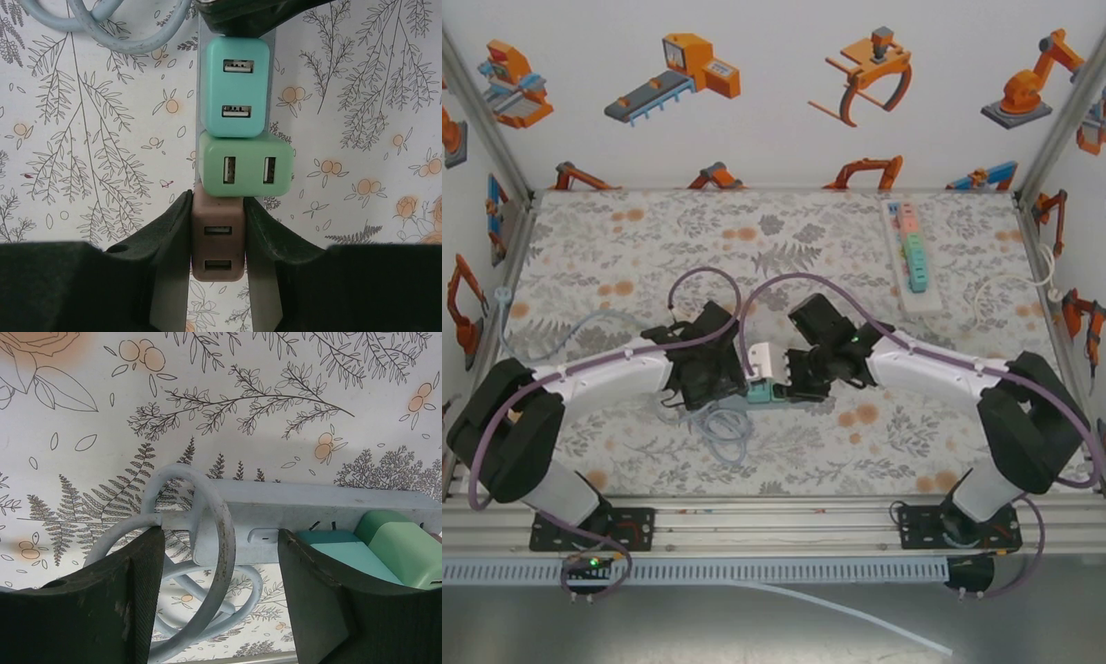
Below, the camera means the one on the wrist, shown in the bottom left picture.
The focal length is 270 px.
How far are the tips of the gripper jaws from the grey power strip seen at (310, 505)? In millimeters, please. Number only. 52
